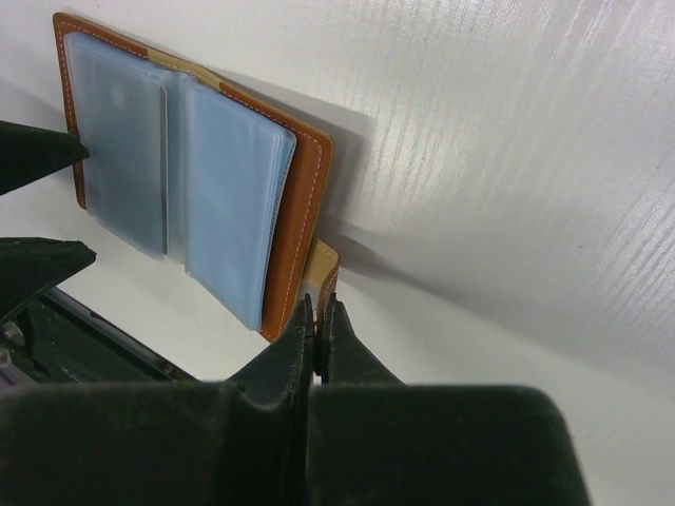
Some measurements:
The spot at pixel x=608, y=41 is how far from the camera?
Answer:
4.2 in.
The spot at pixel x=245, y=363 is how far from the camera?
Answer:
9.5 in.
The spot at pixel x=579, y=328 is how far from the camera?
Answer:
5.6 in.
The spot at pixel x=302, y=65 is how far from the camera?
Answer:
5.9 in.
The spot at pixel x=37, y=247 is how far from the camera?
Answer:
6.4 in.
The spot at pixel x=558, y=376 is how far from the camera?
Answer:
6.1 in.
